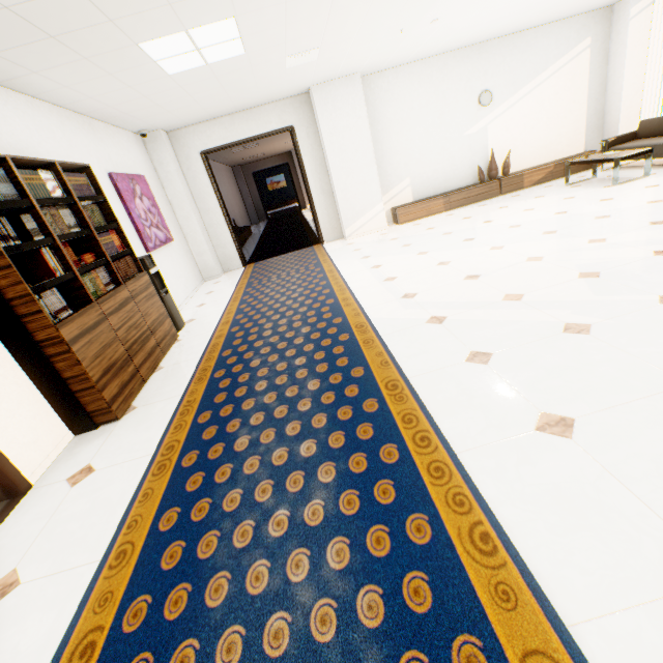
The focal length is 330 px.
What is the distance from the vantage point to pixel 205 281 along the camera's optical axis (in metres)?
7.60

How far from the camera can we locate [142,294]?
12.8 ft

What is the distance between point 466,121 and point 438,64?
4.15 feet

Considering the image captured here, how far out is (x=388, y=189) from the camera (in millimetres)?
7699

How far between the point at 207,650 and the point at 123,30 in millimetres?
4412

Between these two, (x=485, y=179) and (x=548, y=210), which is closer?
(x=548, y=210)

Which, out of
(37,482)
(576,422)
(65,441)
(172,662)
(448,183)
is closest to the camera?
(172,662)

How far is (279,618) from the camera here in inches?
49.9

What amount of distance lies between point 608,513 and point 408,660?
3.09 feet

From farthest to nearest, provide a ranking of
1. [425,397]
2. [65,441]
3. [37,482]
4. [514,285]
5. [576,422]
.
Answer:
[514,285]
[65,441]
[37,482]
[425,397]
[576,422]

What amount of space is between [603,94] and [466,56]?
341 centimetres

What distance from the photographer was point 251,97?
19.8ft

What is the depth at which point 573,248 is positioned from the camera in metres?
3.79

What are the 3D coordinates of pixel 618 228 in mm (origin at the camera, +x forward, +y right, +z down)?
(3975, 3447, -1236)

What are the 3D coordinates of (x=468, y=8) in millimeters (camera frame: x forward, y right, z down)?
(4742, 1964, -4616)

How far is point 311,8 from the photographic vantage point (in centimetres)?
348

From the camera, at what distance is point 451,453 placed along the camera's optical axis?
5.70 feet

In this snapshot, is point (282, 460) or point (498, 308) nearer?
point (282, 460)

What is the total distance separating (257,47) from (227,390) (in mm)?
4109

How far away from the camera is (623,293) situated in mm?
2686

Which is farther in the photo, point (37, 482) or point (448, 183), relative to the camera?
point (448, 183)

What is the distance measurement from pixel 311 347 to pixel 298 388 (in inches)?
26.3

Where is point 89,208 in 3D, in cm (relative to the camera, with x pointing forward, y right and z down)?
(352, -257, -130)
